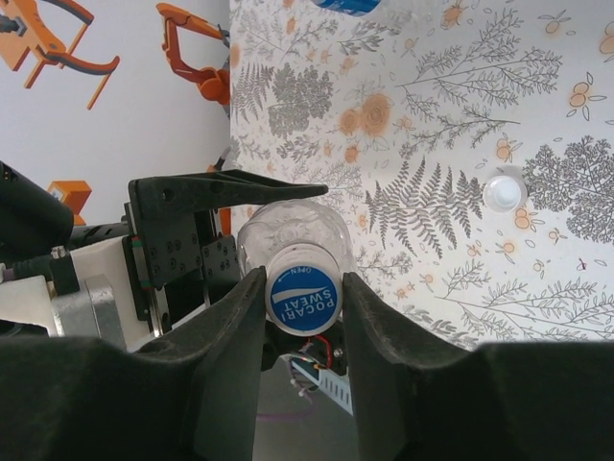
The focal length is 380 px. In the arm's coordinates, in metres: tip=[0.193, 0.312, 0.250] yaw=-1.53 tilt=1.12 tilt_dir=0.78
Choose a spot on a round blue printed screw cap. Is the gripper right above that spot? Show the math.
Round blue printed screw cap: at (305, 301)
Going straight down, the gripper lands at: (559, 229)
Gap right in the picture: about 0.011 m (measured in the arm's xy plane; from this camera angle, the point appears left of the landing spot)
Gap up in the picture: about -0.004 m
Picture right, in the arm's axes = (cos(yaw), sin(yaw)) = (cos(-1.53), sin(-1.53)) = (0.041, -0.999)
Picture up, in the arm's axes = (-sin(yaw), cos(yaw)) = (0.999, 0.041)
Move = gap right * picture right + gap up * picture up = 0.011 * (0.041, -0.999) + (-0.004) * (0.999, 0.041) = (-0.004, -0.011) m
New position = tip + move = (0.193, 0.312) + (-0.004, -0.011) = (0.189, 0.301) m
Distance to move = sqrt((-0.004)^2 + (-0.011)^2) = 0.012 m
Lined up (within 0.02 m)? 0.012 < 0.02, so yes
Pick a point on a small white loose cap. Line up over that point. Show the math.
Small white loose cap: at (504, 192)
Going straight down, the gripper lands at: (559, 229)
Gap right in the picture: about -0.044 m
Gap up in the picture: about 0.026 m
Picture right, in the arm's axes = (cos(yaw), sin(yaw)) = (cos(-1.53), sin(-1.53)) = (0.041, -0.999)
Picture up, in the arm's axes = (-sin(yaw), cos(yaw)) = (0.999, 0.041)
Move = gap right * picture right + gap up * picture up = -0.044 * (0.041, -0.999) + 0.026 * (0.999, 0.041) = (0.024, 0.045) m
New position = tip + move = (0.193, 0.312) + (0.024, 0.045) = (0.217, 0.357) m
Distance to move = sqrt(0.024^2 + 0.045^2) = 0.051 m
Already lined up (within 0.02 m)? 0.051 >= 0.02, so no
